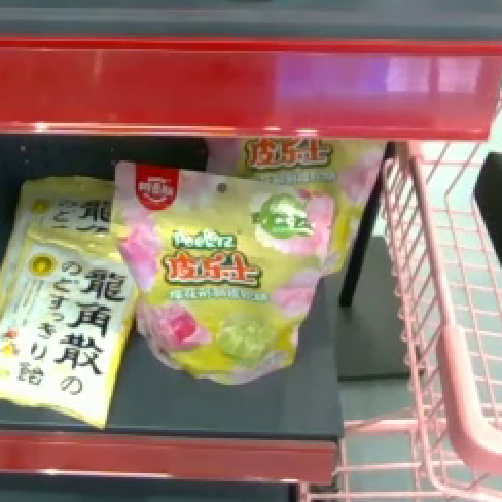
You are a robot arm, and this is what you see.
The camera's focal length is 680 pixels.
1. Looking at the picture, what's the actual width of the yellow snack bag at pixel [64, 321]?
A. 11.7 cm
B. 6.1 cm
A
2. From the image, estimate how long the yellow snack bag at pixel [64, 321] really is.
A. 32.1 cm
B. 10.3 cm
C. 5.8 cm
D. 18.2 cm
D
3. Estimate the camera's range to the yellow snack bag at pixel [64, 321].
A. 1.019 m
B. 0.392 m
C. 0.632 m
C
